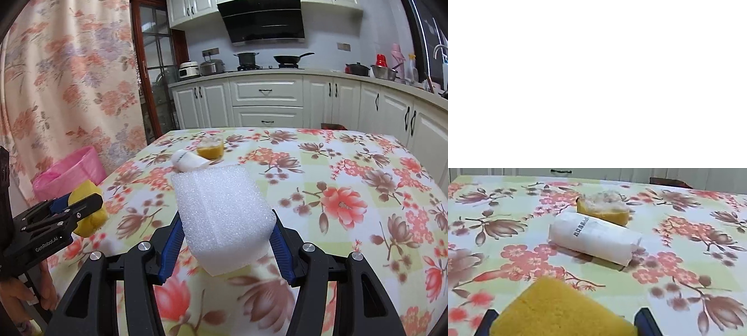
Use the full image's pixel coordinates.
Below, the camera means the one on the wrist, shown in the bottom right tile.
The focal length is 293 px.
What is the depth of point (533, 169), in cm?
175.1
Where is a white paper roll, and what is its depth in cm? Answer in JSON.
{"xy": [594, 240], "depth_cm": 29.3}
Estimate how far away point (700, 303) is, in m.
0.246
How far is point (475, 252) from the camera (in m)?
0.298
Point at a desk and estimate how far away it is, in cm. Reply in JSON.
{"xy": [735, 236], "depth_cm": 37.3}
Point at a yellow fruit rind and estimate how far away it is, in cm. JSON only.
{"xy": [603, 210], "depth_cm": 34.7}
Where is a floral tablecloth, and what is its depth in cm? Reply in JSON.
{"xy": [712, 236], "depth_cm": 36.7}
